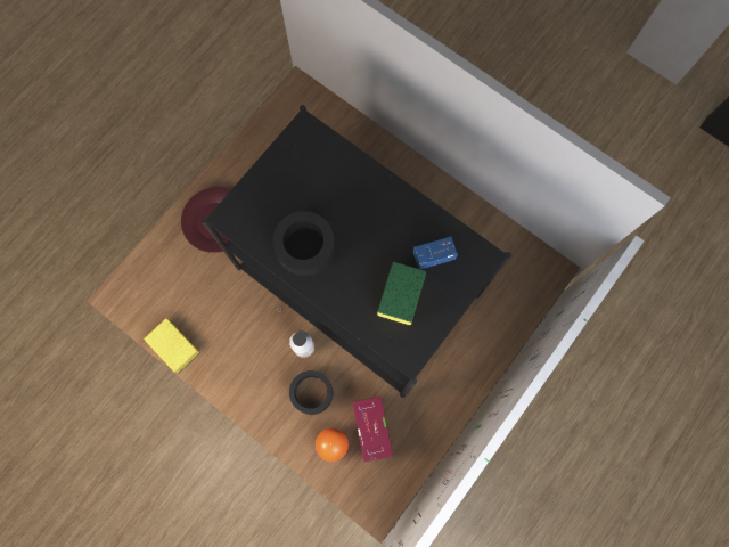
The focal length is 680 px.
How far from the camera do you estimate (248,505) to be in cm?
236.7

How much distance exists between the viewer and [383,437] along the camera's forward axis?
1.52m

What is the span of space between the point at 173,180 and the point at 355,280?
1.58 metres

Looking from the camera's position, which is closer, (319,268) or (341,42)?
(319,268)

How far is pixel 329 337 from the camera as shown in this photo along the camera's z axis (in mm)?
1649

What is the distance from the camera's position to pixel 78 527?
2352 mm

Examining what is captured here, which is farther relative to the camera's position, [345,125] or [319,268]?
[345,125]

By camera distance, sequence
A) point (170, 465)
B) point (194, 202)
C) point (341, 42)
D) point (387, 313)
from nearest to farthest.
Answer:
point (387, 313) < point (341, 42) < point (194, 202) < point (170, 465)

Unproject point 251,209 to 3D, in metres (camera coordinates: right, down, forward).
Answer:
(-0.222, -0.126, 1.337)

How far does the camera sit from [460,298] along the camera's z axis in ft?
4.24

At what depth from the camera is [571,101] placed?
273.4 cm

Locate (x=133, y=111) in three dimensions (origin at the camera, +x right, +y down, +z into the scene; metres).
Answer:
(-0.924, -0.650, 2.729)

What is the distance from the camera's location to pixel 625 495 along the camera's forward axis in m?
2.37

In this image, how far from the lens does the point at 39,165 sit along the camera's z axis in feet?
8.77

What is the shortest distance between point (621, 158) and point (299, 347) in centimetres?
173.4

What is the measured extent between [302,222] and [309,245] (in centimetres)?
5.1

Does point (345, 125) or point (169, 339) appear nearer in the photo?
point (169, 339)

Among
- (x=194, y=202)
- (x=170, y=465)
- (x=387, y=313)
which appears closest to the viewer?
(x=387, y=313)

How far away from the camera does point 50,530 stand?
234.9 cm

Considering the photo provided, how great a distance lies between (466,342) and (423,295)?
1.311ft

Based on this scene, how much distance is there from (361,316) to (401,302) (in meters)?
0.08

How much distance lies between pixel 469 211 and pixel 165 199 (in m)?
1.38

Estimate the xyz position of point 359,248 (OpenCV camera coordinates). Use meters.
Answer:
(-0.010, -0.047, 1.317)
